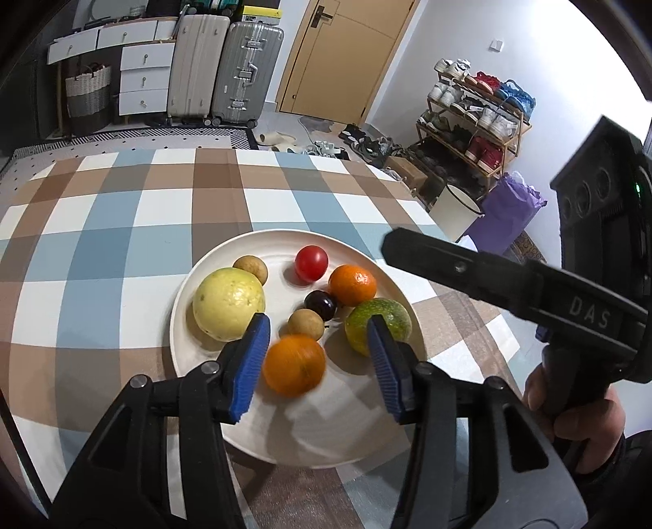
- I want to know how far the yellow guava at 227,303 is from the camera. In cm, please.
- around 13.1 centimetres
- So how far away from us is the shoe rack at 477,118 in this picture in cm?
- around 95.4 centimetres
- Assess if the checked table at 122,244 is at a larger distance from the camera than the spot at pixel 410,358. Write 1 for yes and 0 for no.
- 1
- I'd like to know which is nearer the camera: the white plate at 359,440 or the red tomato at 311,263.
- the white plate
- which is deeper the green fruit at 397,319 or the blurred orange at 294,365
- the green fruit
